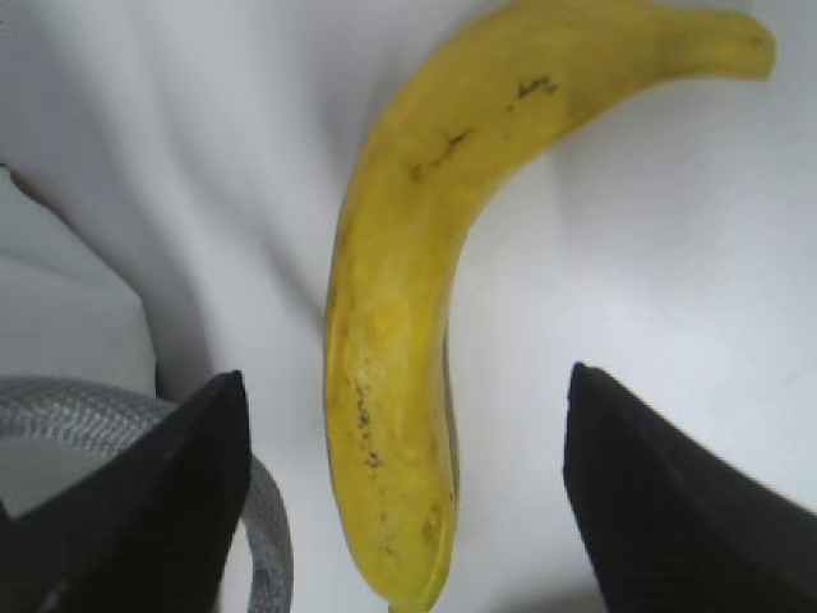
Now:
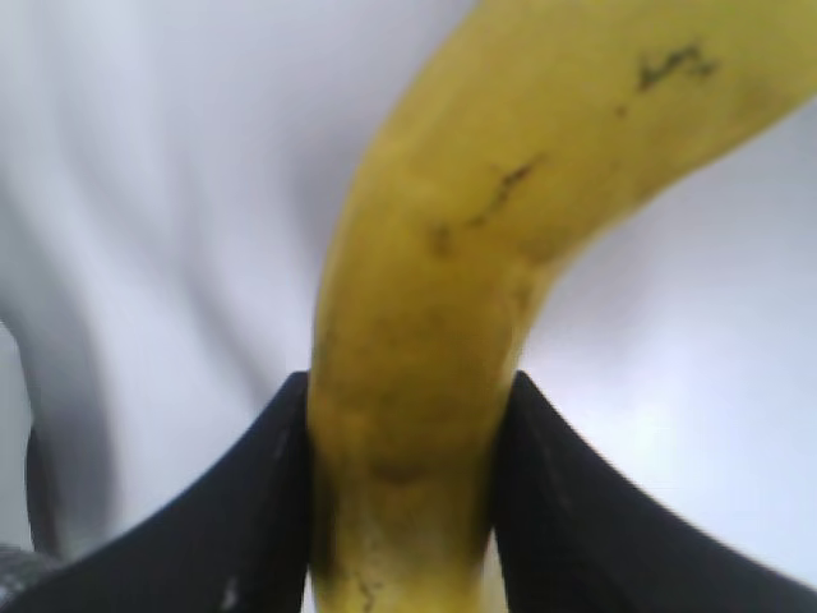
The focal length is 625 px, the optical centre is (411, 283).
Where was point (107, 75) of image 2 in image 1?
[186, 84]
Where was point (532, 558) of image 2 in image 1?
on the gripper
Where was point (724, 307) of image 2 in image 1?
[648, 207]
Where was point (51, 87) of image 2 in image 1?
[146, 97]
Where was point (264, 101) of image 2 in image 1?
[298, 90]
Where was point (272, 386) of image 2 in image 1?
[320, 311]
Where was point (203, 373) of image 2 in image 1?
[268, 306]
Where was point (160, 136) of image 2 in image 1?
[225, 124]
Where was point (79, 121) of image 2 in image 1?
[168, 121]
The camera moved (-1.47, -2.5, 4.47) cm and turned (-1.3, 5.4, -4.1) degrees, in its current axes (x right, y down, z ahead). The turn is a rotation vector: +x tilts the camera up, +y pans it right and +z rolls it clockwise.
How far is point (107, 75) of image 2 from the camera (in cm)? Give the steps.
In image 1: (186, 84)
Lens distortion: small
With the camera's turn undone = (186, 84) rotated by (1.3, -5.4, 4.1) degrees = (131, 42)
Shift in y = 42 − 75 = -33 px
Pixels from centre = 42 − 283 = -241 px
Depth = (focal length × move down − pixels from centre × move ahead) ÷ shift = (625 × (-2.5) − (-241) × 4.47) ÷ (-33) = (-1562.5 − (-1077.27)) ÷ (-33) = -485.23 ÷ (-33) = 14.7 cm
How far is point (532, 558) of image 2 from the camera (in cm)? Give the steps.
In image 1: it moves with the camera, so can't triangulate
Depth by eye ≈ 8.8 cm
